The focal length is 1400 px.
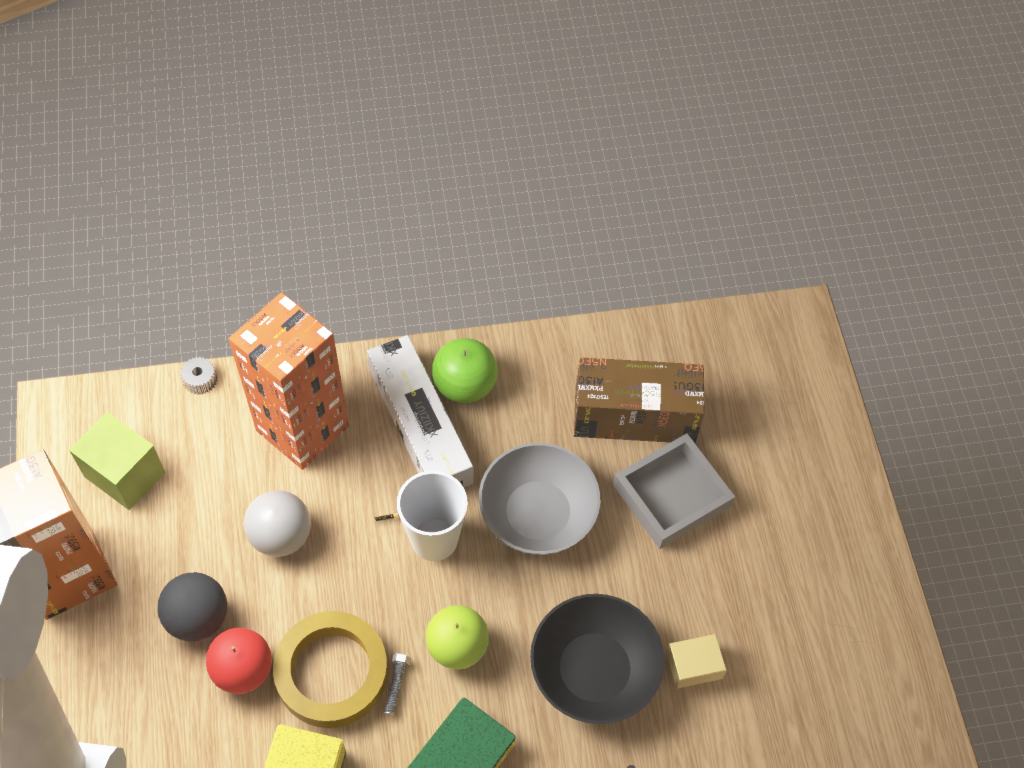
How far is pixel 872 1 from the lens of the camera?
2.64 meters

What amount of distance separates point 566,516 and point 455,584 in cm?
13.6

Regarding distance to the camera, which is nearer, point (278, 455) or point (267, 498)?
point (267, 498)

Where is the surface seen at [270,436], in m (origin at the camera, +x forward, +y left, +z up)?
(1.468, 0.253, -0.055)

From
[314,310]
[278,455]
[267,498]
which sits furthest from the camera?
[314,310]

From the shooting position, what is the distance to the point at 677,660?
1.35m

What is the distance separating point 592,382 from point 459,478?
170mm

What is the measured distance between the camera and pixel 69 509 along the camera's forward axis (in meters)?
1.24

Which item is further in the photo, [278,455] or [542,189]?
[542,189]

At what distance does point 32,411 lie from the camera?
59.04 inches

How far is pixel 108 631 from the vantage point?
4.537ft

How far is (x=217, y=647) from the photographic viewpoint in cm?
132.3

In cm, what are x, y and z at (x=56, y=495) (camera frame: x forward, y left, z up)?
(125.1, 40.7, -10.0)

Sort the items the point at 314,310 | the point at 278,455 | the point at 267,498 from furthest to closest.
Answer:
the point at 314,310 → the point at 278,455 → the point at 267,498

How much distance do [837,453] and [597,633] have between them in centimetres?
33.4

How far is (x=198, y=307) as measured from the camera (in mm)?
2273

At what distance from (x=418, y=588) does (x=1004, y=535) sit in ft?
3.58

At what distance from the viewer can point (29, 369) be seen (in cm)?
221.0

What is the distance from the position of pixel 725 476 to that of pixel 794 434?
0.307ft

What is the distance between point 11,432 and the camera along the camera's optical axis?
2155mm

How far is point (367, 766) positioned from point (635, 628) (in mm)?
290

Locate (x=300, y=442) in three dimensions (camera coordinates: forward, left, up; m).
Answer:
(1.425, 0.215, -0.060)

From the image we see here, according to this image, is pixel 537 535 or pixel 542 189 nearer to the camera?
pixel 537 535
